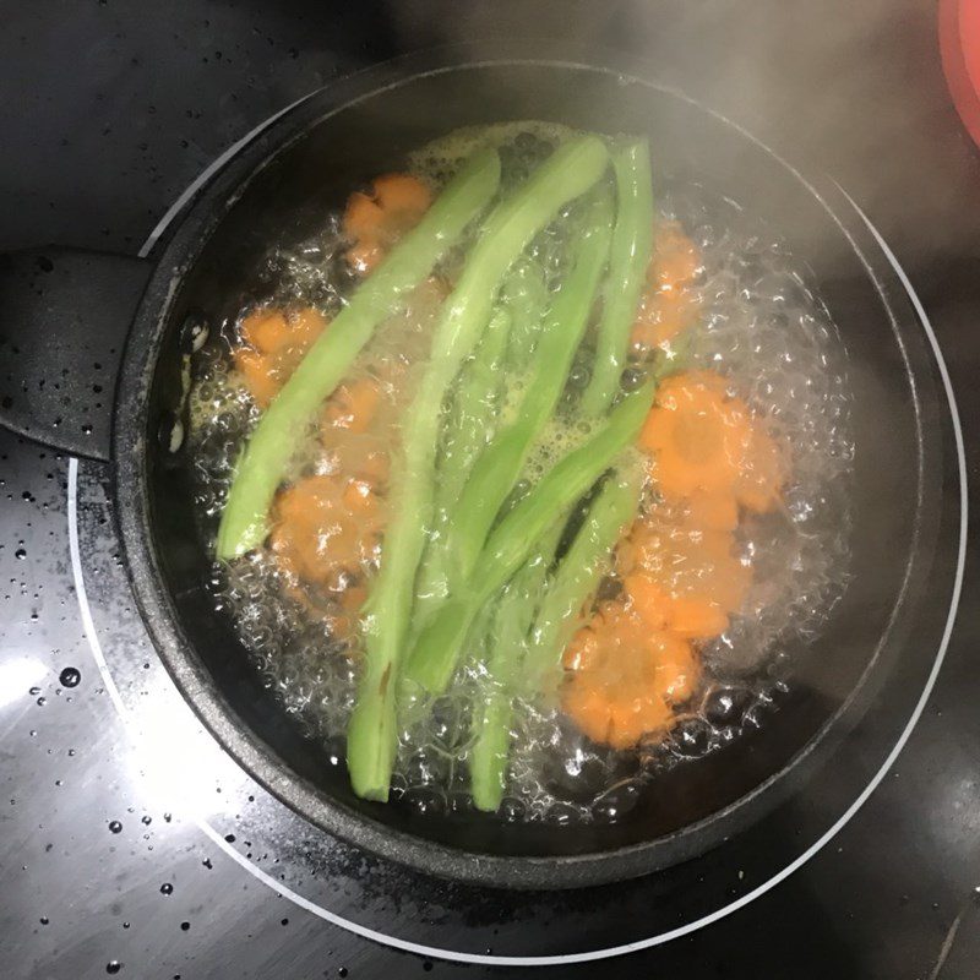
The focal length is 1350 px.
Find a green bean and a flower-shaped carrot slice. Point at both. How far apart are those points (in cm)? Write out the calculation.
Green bean: pixel (425, 439), depth ≈ 32.4 cm
Flower-shaped carrot slice: pixel (625, 678), depth ≈ 33.2 cm
Offset across the image ≈ 7.6 cm
Depth offset = 33.2 - 32.4 = 0.8 cm
Distance = √(offset across the image² + depth offset²) = √(7.6² + 0.8²) = 7.6 cm
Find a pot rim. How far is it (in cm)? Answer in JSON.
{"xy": [162, 600], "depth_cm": 29.4}
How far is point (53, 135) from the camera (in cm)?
34.3
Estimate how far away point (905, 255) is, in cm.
35.5
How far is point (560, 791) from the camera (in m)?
0.333
